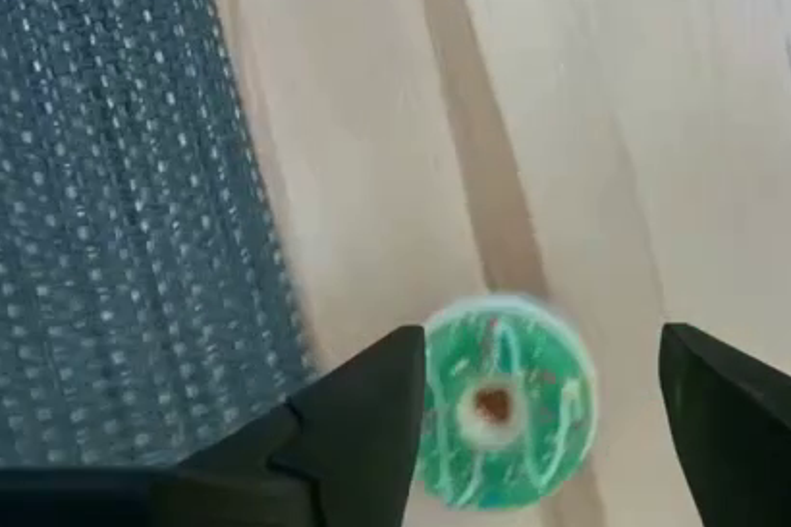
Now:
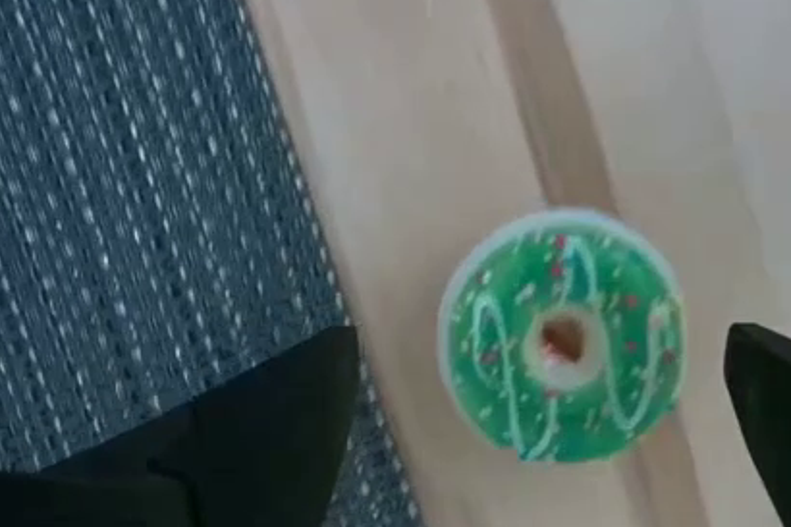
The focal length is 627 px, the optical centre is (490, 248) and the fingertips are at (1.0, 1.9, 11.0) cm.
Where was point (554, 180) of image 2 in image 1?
[493, 264]
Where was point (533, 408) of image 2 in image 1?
[461, 463]
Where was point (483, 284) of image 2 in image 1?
[426, 356]
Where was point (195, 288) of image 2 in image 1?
[182, 343]
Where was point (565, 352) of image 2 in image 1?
[494, 414]
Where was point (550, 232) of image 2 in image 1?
[483, 316]
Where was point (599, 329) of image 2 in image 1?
[521, 399]
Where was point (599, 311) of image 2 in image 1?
[520, 385]
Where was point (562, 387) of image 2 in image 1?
[488, 444]
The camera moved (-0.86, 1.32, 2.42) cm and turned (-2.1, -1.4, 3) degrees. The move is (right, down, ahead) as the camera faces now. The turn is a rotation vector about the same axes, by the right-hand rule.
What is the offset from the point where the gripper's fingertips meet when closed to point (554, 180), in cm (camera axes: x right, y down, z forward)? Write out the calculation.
Match in image 1: (493, 264)
Lens distortion: small
Without the rotation = (493, 264) rotated by (2.1, 1.4, -3) degrees = (509, 240)
Shift in y = 240 - 180 = 60 px
Pixels from centre = 240 - 248 = -8 px
Depth = (focal length * move down - pixels from centre * move ahead) / shift = (627 * 1.32 - (-8) * 2.42) / 60 = (827.64 - (-19.36)) / 60 = 847 / 60 = 14.1 cm
Right of the camera = (x - centre x) * depth / focal length = (554 - 490) * 14.1 / 627 = 1.4 cm
Down from the camera = (y - centre y) * depth / focal length = (180 - 248) * 14.1 / 627 = -1.5 cm
Offset = (right, down, depth) - fingertips = (1.4, -1.5, 14.1) - (1.0, 1.9, 11.0) = (0.4, -3.4, 3.1) cm
Would the fingertips close on that exact spot? no
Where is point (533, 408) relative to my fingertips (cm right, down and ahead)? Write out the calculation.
Match in image 1: (461, 463)
Lens distortion: small
Without the rotation = (461, 463) rotated by (2.1, 1.4, -3) degrees = (487, 438)
Shift in x = 487 - 533 = -46 px
Pixels from centre = 487 - 490 = -3 px
Depth = (focal length * move right - pixels from centre * move ahead) / shift = (627 * (-0.86) - (-3) * 2.42) / (-46) = (-539.22 - (-7.26)) / (-46) = -531.96 / (-46) = 11.6 cm
Right of the camera = (x - centre x) * depth / focal length = (533 - 490) * 11.6 / 627 = 0.8 cm
Down from the camera = (y - centre y) * depth / focal length = (408 - 248) * 11.6 / 627 = 3.0 cm
Offset = (right, down, depth) - fingertips = (0.8, 3.0, 11.6) - (1.0, 1.9, 11.0) = (-0.2, 1.1, 0.6) cm
Would the fingertips close on that exact spot? maybe
